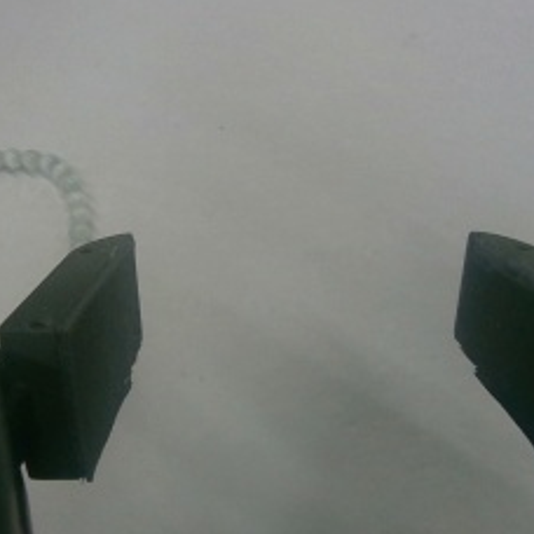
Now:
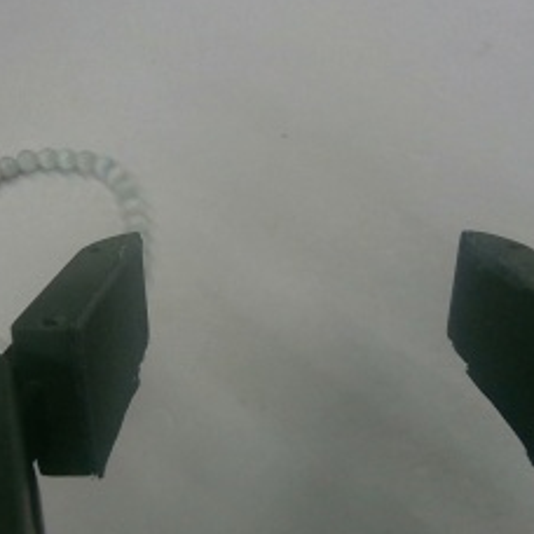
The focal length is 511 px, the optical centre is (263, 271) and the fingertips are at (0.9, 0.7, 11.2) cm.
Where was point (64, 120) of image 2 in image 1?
[11, 123]
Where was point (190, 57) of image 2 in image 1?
[134, 60]
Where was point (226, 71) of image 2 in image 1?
[169, 72]
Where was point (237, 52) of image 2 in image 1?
[181, 54]
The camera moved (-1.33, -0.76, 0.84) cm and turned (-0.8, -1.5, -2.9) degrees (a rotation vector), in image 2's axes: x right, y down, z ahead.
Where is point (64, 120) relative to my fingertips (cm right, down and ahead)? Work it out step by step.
Match in image 1: (11, 123)
Lens distortion: small
With the camera's turn undone = (11, 123) rotated by (0.8, 1.5, 2.9) degrees = (34, 105)
Disparity in x = 34 - 64 = -30 px
Pixels from centre = 34 - 263 = -229 px
Depth = (focal length × move right - pixels from centre × move ahead) / disparity = (511 × (-1.33) - (-229) × 0.84) / (-30) = (-679.63 - (-192.36)) / (-30) = -487.27 / (-30) = 16.2 cm
Right of the camera = (x - centre x) × depth / focal length = (64 - 263) × 16.2 / 511 = -6.3 cm
Down from the camera = (y - centre y) × depth / focal length = (120 - 271) × 16.2 / 511 = -4.8 cm
Offset = (right, down, depth) - fingertips = (-6.3, -4.8, 16.2) - (0.9, 0.7, 11.2) = (-7.2, -5.5, 5.0) cm
Between the fingers? no
